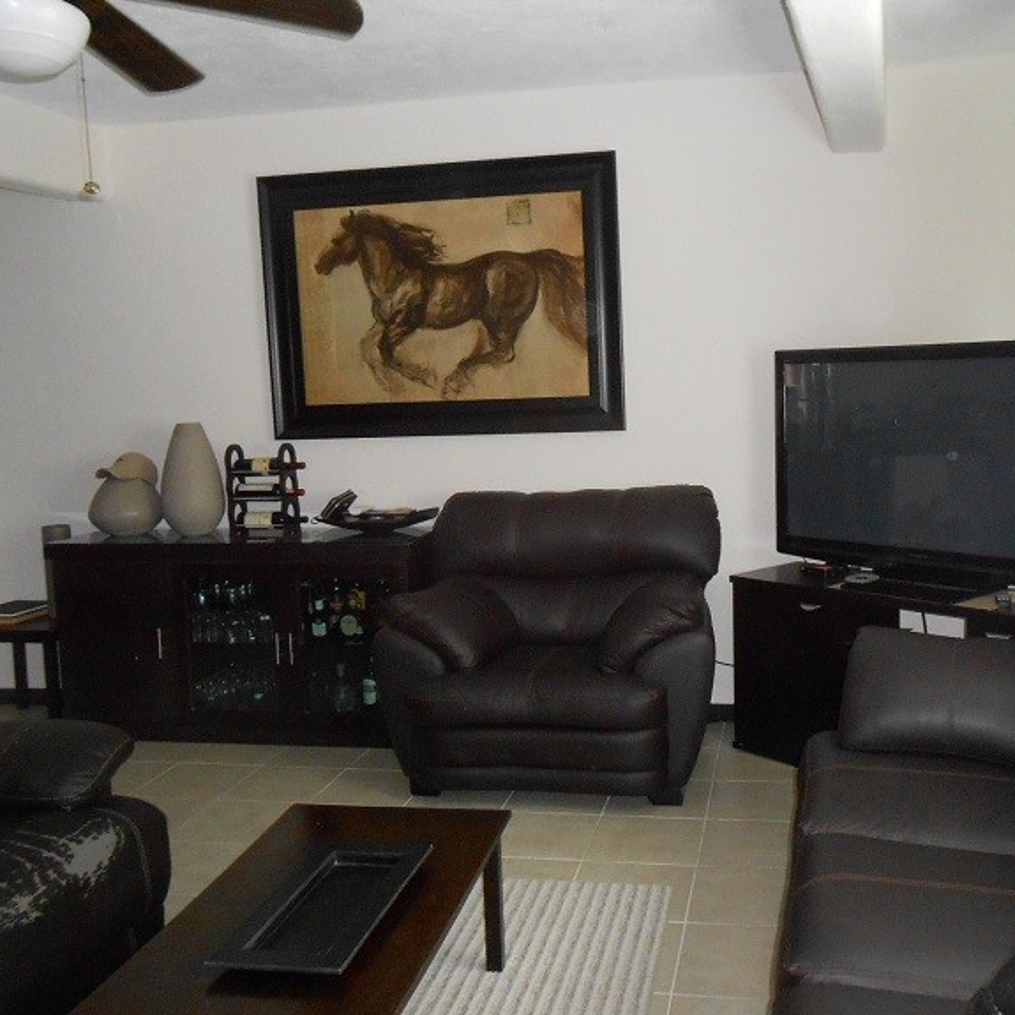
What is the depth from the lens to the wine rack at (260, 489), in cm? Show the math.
Edge pixels: (285, 442), (285, 534)
Actual span across the view ≈ 36.8 cm
Span in the image = 534 - 442 = 92 px
Focal length ≈ 1060 px
Distance = focal length × actual span / span in the image = 1060 × 36.8 / 92 = 424.0 cm
